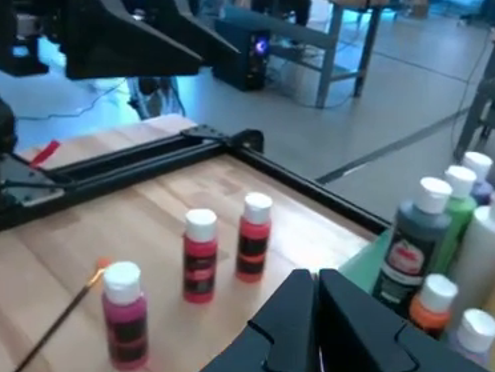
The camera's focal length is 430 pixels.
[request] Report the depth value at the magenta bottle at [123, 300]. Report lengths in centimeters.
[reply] about 32.9 centimeters
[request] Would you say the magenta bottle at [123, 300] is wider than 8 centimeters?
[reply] no
